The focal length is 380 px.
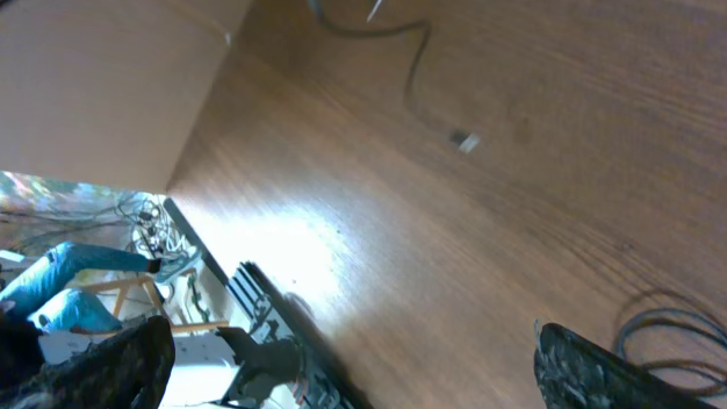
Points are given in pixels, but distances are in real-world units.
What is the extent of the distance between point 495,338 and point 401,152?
0.883 feet

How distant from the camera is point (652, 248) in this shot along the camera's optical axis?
0.37m

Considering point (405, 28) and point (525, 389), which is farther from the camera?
point (405, 28)

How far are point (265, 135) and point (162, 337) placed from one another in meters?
0.66

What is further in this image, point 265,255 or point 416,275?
point 265,255

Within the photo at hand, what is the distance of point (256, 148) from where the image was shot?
0.72 metres

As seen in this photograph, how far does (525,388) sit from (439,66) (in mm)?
414

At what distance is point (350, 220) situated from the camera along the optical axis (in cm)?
57.5

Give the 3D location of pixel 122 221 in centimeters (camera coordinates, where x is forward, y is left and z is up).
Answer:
(252.0, 163.9, -11.5)

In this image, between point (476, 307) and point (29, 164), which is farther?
point (29, 164)

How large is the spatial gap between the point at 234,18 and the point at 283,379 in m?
0.71

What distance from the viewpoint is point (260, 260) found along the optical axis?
676 millimetres

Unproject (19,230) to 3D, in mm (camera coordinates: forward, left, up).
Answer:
(2100, 1964, -149)

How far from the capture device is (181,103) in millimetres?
812

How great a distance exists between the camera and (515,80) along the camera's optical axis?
46.2 centimetres

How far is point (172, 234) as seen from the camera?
2.37m

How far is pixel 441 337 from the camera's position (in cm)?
47.4

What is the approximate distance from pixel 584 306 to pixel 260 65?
679 mm

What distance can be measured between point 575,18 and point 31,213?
2773 mm

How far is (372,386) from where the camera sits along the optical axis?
0.52m

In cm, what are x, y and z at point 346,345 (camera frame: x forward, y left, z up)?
(55.1, 2.5, -20.6)

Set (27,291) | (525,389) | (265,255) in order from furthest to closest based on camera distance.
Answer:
(27,291) > (265,255) > (525,389)

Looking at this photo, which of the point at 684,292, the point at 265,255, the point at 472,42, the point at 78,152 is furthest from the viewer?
the point at 78,152
